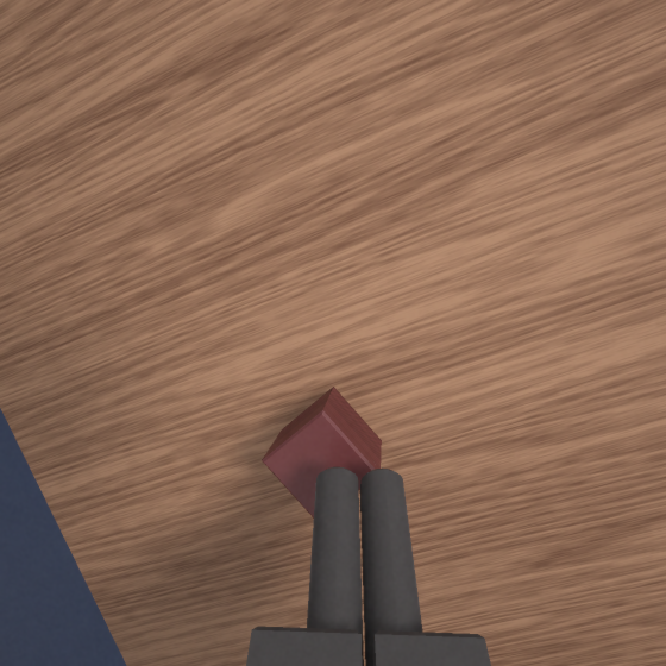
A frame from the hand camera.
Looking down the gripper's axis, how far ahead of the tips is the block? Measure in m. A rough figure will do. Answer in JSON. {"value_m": 0.01}
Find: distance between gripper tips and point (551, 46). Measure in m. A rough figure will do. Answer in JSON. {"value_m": 0.15}
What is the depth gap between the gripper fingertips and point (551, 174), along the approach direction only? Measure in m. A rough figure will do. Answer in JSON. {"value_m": 0.07}
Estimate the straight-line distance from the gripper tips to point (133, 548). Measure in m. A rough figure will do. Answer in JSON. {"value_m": 0.13}
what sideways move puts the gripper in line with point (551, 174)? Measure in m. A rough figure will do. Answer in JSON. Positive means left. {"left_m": -0.06}
